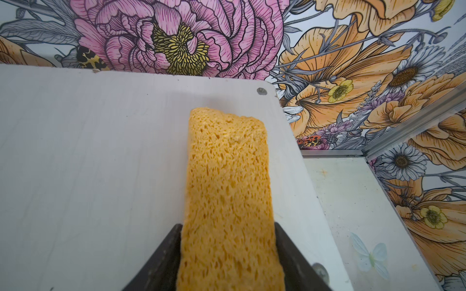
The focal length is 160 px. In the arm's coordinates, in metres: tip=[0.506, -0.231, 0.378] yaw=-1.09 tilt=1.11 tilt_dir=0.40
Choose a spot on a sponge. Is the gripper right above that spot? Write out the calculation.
Sponge: pixel (230, 182)
Going straight down, the gripper lands at: (222, 238)
Offset right in the picture ≈ -0.001 m
Offset up in the picture ≈ 0.022 m
Picture right, in the arm's axes = (cos(yaw), sin(yaw)) = (cos(-1.09), sin(-1.09)) = (0.462, -0.887)
Picture up, in the arm's axes = (-sin(yaw), cos(yaw)) = (0.887, 0.462)
Move = offset right × picture right + offset up × picture up = -0.001 × (0.462, -0.887) + 0.022 × (0.887, 0.462) = (0.019, 0.011) m
Goal = tip + move = (0.506, -0.231) + (0.019, 0.011) = (0.525, -0.220) m
Length of the move = √(0.019² + 0.011²) = 0.022 m
Lined up (within 0.02 m)? 0.022 ≥ 0.02, so no
